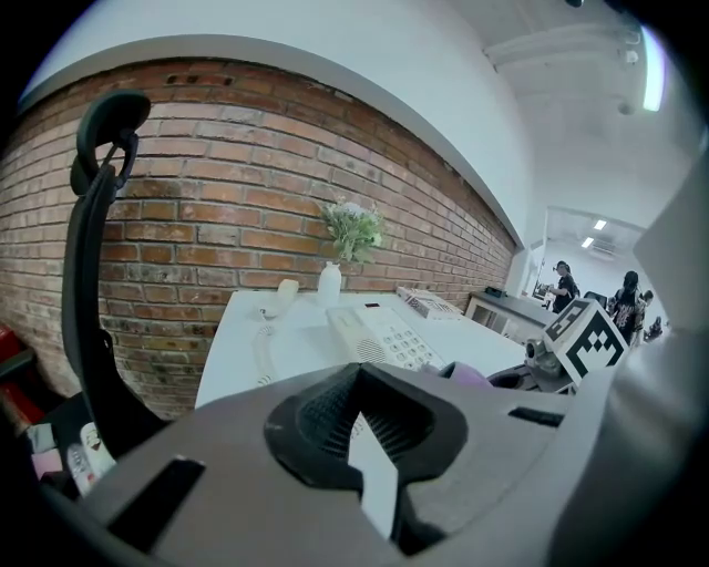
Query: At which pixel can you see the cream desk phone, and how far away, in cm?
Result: x=382, y=332, 29 cm
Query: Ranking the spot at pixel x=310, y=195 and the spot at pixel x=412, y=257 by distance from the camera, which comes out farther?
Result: the spot at pixel x=412, y=257
